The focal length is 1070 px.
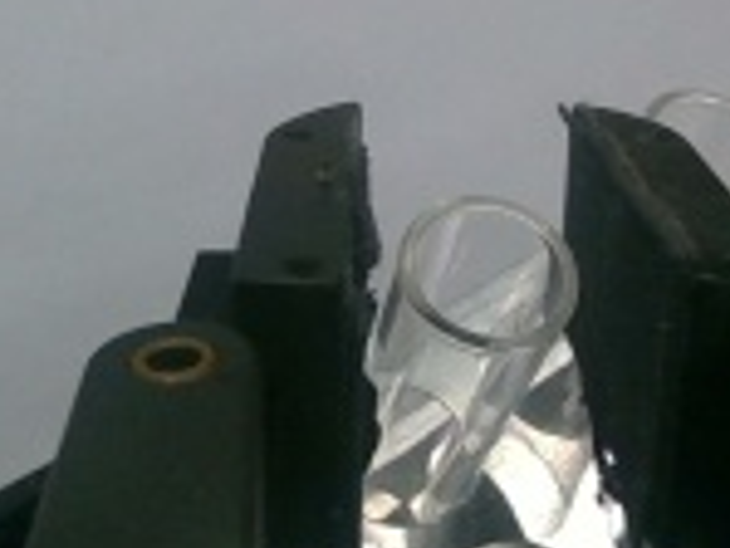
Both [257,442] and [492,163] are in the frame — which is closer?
[257,442]

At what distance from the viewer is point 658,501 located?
83mm

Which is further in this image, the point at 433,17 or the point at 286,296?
the point at 433,17

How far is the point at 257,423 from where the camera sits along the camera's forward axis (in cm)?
6.8

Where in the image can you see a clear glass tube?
(472,340)

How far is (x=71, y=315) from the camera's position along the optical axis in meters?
0.210

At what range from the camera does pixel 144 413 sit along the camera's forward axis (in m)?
0.068

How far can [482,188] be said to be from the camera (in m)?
0.241

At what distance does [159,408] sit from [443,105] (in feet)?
0.635

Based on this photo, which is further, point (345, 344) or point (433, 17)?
point (433, 17)

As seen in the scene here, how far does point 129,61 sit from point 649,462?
0.194m

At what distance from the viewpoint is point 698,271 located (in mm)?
77

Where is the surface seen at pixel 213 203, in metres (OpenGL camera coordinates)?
(-0.033, 0.016, -0.229)

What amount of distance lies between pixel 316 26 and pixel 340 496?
0.196 meters

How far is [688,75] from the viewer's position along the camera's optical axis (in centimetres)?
27.0

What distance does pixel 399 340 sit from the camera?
0.089m

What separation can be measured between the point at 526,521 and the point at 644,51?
198 millimetres

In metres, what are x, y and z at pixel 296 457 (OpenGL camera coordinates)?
(-0.005, -0.014, -0.082)
